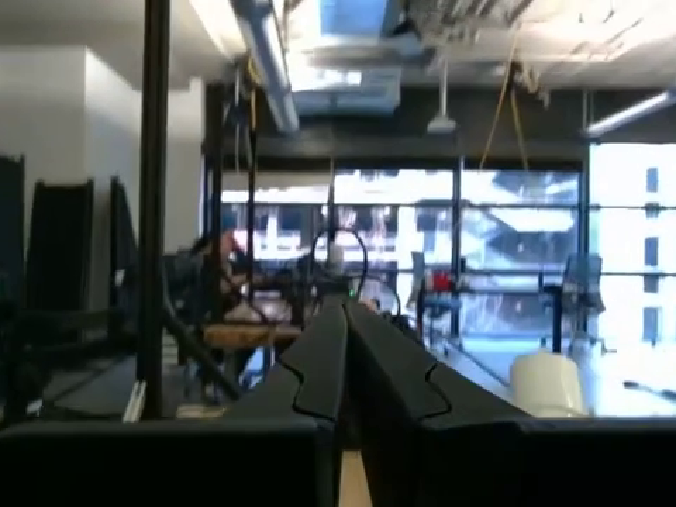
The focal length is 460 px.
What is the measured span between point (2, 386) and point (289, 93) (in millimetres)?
3976

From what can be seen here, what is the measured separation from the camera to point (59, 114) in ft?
11.739

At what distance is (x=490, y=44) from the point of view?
421.9 cm

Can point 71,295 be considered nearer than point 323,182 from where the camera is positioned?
Yes

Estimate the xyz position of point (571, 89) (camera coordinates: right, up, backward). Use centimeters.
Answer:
(244.0, 172.3, -493.1)

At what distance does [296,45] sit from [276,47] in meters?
0.628

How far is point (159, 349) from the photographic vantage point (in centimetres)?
79.5

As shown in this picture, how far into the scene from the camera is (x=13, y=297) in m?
0.759

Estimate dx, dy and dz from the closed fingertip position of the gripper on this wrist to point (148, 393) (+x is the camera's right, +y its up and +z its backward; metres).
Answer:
(-0.334, -0.226, -0.672)

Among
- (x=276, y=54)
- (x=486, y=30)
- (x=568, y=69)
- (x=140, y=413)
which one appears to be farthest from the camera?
(x=568, y=69)

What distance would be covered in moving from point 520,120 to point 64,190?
439.8cm

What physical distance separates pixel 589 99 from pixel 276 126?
10.785 feet

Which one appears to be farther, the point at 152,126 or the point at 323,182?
the point at 323,182

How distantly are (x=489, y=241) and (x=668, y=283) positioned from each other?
1.737 m

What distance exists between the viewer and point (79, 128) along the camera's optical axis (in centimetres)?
358.0

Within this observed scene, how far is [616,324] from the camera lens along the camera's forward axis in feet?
15.294

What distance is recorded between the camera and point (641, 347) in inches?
180.86

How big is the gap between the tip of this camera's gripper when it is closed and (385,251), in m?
4.774

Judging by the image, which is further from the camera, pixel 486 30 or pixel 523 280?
pixel 523 280

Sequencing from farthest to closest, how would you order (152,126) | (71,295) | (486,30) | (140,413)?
1. (486,30)
2. (71,295)
3. (152,126)
4. (140,413)

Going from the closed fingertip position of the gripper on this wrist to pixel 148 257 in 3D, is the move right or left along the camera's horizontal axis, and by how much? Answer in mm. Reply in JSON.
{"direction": "left", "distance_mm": 338}

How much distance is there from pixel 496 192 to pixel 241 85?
110.85 inches

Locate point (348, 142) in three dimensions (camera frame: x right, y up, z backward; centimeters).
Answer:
(10.7, 118.8, -495.4)

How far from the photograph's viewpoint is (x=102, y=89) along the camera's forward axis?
377.5 cm

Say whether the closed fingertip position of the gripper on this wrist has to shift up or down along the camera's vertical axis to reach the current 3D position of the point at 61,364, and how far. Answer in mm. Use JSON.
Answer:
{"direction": "down", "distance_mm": 186}

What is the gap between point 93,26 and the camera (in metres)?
3.475

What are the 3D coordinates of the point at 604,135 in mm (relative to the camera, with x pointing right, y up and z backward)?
(2719, 1202, -4821)
